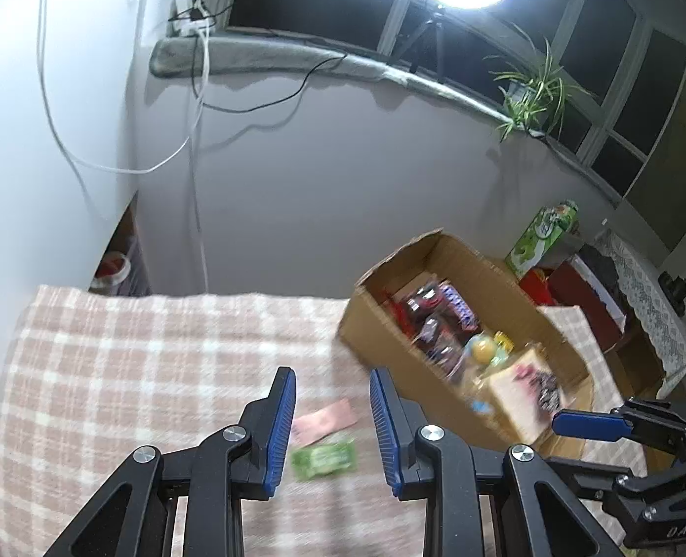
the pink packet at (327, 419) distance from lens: 0.212 meters
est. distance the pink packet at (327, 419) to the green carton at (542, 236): 0.928 meters
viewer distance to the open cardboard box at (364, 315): 0.230 meters
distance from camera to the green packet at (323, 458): 0.189 meters
